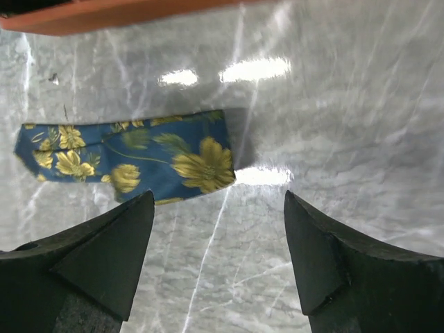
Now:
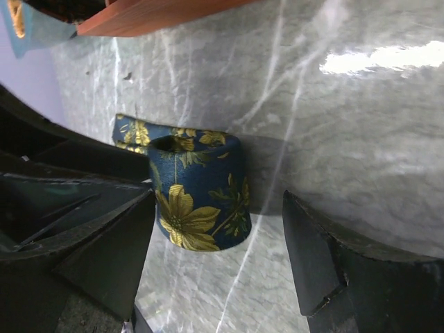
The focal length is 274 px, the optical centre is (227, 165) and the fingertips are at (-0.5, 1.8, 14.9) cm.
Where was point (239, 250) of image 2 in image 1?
[213, 211]
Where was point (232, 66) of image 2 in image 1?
[198, 59]
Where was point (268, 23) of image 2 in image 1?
[230, 25]
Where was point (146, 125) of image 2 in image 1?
[77, 127]
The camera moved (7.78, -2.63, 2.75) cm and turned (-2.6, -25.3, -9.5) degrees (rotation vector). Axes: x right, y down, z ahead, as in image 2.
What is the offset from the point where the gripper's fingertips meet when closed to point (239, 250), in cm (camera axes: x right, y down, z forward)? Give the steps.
Same point in image 1: (213, 211)
Lens distortion: small
With the camera's turn undone = (213, 211) rotated by (2.6, 25.3, 9.5) degrees = (332, 209)
Parallax in x = 332 - 239 = 93 px
Pixels from centre = 332 - 227 = 105 px
Depth = (focal length × move right - pixels from centre × move ahead) / parallax = (274 × 7.78 - 105 × 2.75) / 93 = (2131.72 - 288.75) / 93 = 1842.97 / 93 = 19.8 cm
Right of the camera = (x - centre x) × depth / focal length = (239 - 227) × 19.8 / 274 = 0.9 cm
Down from the camera = (y - centre y) × depth / focal length = (250 - 165) × 19.8 / 274 = 6.1 cm
From the fingertips = (right, down, depth) - fingertips = (0.9, 6.1, 19.8) - (-0.5, 1.8, 14.9) = (1.4, 4.3, 4.9) cm
Would closing now pinch that exact spot? no
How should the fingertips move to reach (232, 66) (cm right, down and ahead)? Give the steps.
Same point in image 1: (198, 59)
Lens distortion: small
With the camera's turn undone = (198, 59) rotated by (2.6, 25.3, 9.5) degrees = (344, 43)
Parallax in x = 344 - 232 = 112 px
Pixels from centre = 344 - 227 = 117 px
Depth = (focal length × move right - pixels from centre × move ahead) / parallax = (274 × 7.78 - 117 × 2.75) / 112 = (2131.72 - 321.75) / 112 = 1809.97 / 112 = 16.2 cm
Right of the camera = (x - centre x) × depth / focal length = (232 - 227) × 16.2 / 274 = 0.3 cm
Down from the camera = (y - centre y) × depth / focal length = (66 - 165) × 16.2 / 274 = -5.9 cm
From the fingertips = (right, down, depth) - fingertips = (0.3, -5.9, 16.2) - (-0.5, 1.8, 14.9) = (0.8, -7.7, 1.3) cm
Would closing now pinch that exact spot? no
